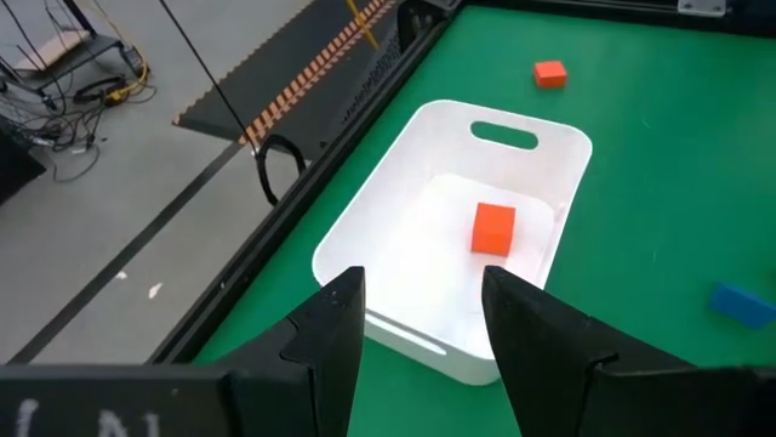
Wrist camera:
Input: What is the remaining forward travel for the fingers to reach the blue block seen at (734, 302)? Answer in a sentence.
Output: Counting only the direction the gripper points, the blue block seen at (734, 302) is ahead of the jaw tips by 13.5 cm.
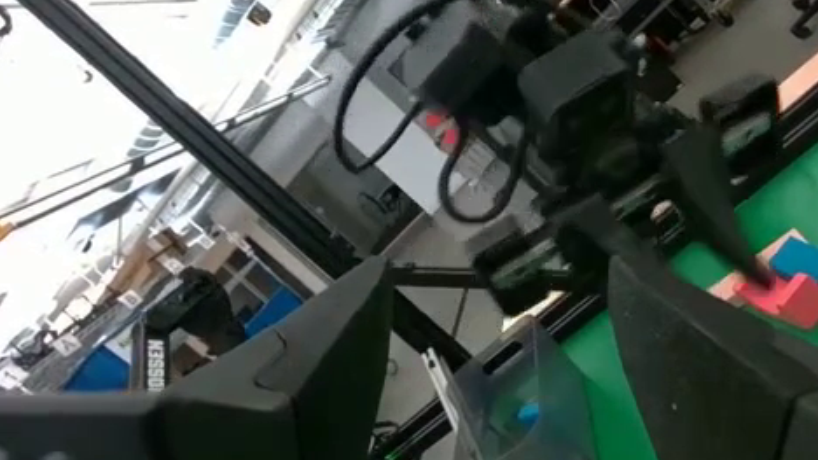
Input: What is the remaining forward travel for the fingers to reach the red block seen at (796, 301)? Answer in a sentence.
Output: Counting only the direction the gripper points, the red block seen at (796, 301) is ahead of the jaw tips by 25.0 cm.
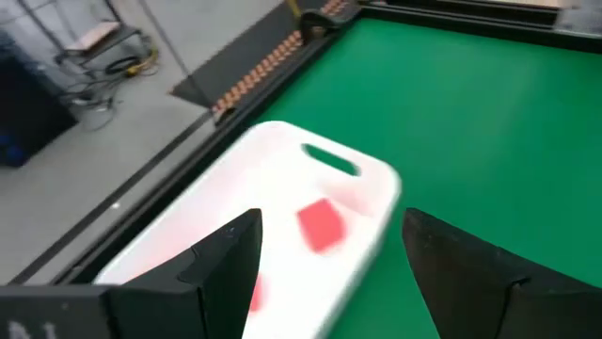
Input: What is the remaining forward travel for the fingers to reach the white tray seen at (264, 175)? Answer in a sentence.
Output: Counting only the direction the gripper points, the white tray seen at (264, 175) is ahead of the jaw tips by 17.9 cm.
